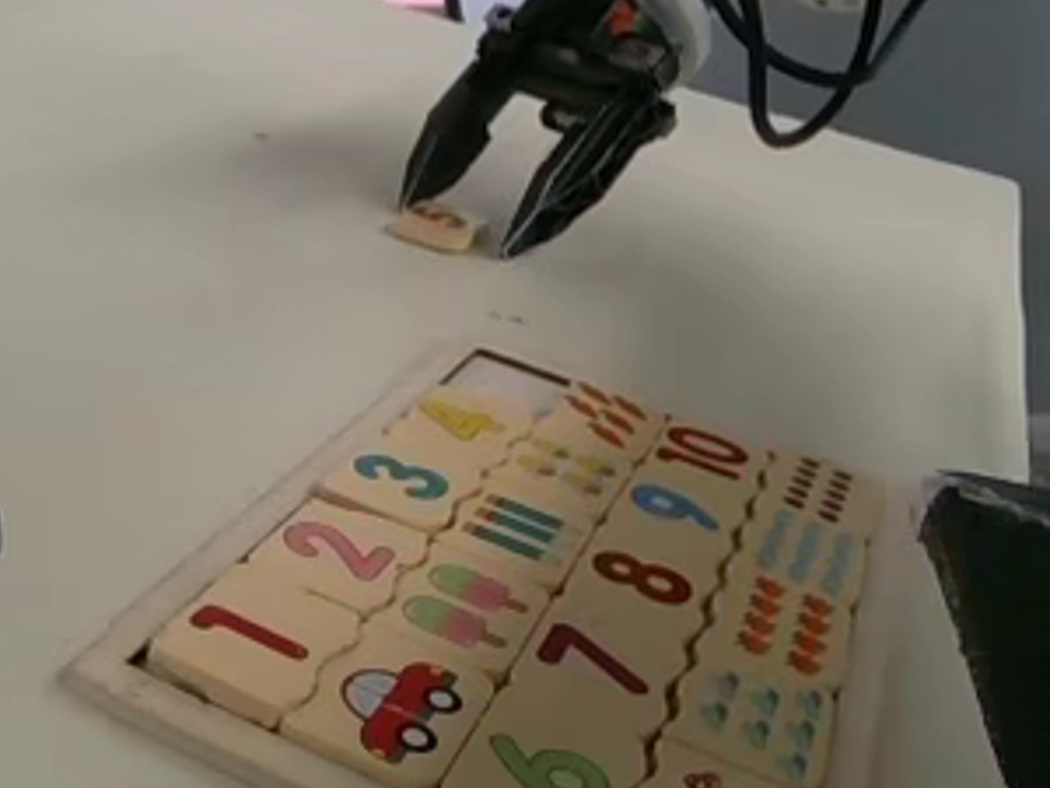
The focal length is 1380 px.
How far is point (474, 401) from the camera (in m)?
0.356
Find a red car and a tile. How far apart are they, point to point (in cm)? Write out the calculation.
Red car: at (397, 702), depth ≈ 23.6 cm
Tile: at (250, 646), depth ≈ 24.0 cm
Offset across the image ≈ 2.7 cm
Depth offset = 24.0 - 23.6 = 0.4 cm
Straight-line distance = √(offset across the image² + depth offset²) = √(2.7² + 0.4²) = 2.7 cm
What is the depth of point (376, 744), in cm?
22.5
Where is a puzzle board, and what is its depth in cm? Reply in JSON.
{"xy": [547, 632], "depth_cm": 26.3}
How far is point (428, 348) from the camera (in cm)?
38.4
